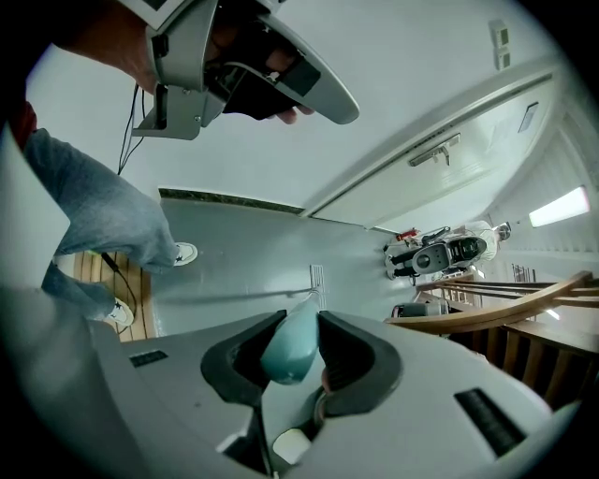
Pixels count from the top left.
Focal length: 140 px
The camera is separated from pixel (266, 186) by 92.8 cm.
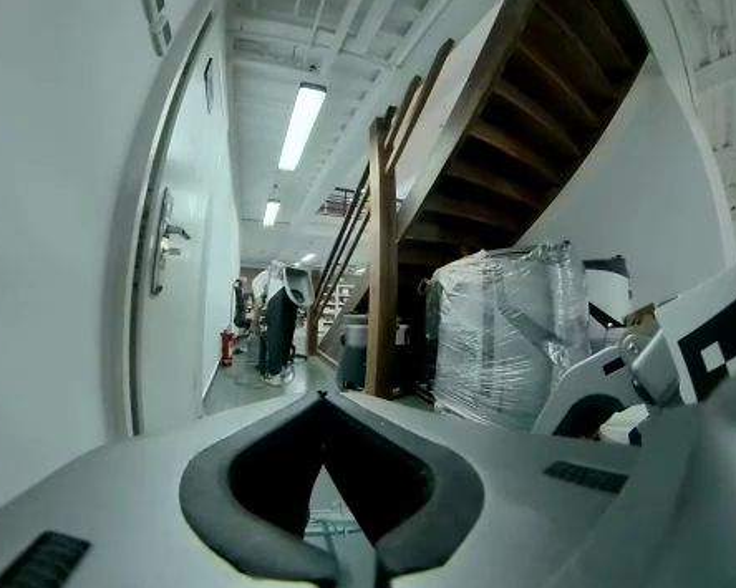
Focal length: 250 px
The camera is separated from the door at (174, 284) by 105.8 cm.
